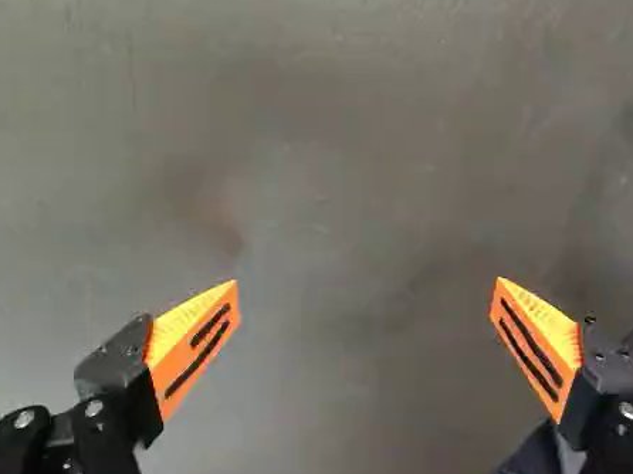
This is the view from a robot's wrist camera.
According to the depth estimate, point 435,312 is 25.4 centimeters from the camera.
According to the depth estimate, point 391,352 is 27.5 centimeters from the camera.
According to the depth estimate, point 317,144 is 17.2 centimeters from the camera.
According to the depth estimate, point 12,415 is 11.6 centimeters from the camera.
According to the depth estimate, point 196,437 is 31.0 centimeters from the camera.
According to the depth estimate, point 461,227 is 21.5 centimeters from the camera.
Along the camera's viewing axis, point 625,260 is 23.6 centimeters out.
